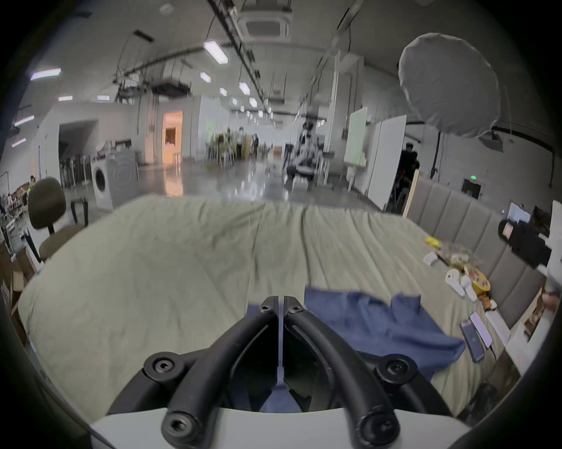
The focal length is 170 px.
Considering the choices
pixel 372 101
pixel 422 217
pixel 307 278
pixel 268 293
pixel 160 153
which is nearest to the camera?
pixel 268 293

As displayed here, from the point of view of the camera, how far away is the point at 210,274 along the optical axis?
41.0 centimetres

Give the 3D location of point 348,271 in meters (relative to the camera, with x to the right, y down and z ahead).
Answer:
(0.211, 0.146, 0.486)

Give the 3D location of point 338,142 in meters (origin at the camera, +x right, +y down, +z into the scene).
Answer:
(1.978, -2.858, 5.065)

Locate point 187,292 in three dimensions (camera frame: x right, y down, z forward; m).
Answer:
(-0.225, 0.162, 0.339)

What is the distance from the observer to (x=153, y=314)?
0.847 feet

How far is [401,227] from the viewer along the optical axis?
0.88 m

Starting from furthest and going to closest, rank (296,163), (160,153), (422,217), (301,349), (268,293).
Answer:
(160,153) → (296,163) → (422,217) → (268,293) → (301,349)

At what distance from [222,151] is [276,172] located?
7.565ft

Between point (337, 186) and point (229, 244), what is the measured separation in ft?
13.59

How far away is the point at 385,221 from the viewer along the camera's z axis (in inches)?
36.81

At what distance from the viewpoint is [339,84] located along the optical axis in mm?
4263

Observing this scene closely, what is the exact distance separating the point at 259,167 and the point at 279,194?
2.97 metres

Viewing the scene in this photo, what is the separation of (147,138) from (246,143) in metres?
4.32

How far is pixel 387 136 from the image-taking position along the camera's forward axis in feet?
8.09

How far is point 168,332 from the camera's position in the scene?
0.778 feet

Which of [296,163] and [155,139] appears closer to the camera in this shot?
[296,163]

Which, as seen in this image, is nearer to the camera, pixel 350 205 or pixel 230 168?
pixel 350 205

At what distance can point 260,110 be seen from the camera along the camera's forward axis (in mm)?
6084

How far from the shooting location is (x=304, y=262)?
0.51 meters

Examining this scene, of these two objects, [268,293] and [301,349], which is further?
[268,293]

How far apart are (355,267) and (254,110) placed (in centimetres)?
768.4

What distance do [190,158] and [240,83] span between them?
3923 mm
